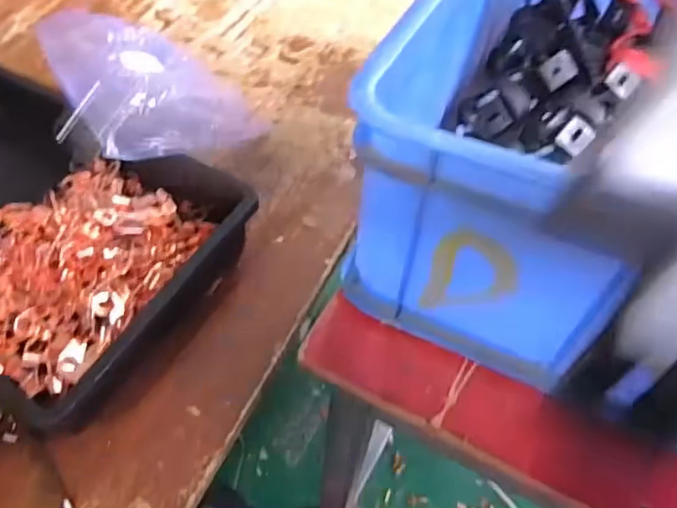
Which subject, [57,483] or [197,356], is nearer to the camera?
[57,483]

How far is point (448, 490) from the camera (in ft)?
3.521

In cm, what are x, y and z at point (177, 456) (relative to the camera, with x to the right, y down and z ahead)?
(-11.7, 14.6, 39.1)

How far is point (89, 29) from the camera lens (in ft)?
2.056

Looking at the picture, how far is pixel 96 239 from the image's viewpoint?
0.469 m

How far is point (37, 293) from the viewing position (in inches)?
17.33

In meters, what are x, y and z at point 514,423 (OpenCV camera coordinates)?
(0.128, 0.129, 0.452)

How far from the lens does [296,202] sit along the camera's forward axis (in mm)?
544

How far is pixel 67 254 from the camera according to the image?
45.7 centimetres

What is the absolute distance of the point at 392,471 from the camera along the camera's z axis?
3.589 ft

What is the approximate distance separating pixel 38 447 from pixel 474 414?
0.335 meters

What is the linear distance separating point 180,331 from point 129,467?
0.365ft

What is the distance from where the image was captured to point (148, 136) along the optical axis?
476mm

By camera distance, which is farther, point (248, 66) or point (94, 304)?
point (248, 66)

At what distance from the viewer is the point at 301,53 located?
68.2 centimetres

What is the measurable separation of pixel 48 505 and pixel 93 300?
0.508 ft

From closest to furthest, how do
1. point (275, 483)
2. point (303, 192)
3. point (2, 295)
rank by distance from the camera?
point (2, 295), point (303, 192), point (275, 483)

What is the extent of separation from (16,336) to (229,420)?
18.6cm

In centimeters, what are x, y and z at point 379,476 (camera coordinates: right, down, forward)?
(6.9, 42.4, 108.9)

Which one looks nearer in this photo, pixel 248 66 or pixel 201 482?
pixel 201 482

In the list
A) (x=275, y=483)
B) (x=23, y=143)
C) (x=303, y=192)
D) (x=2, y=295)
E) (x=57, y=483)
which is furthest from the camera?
(x=275, y=483)

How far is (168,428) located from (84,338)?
0.103m

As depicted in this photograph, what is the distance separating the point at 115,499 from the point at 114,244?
7.90 inches
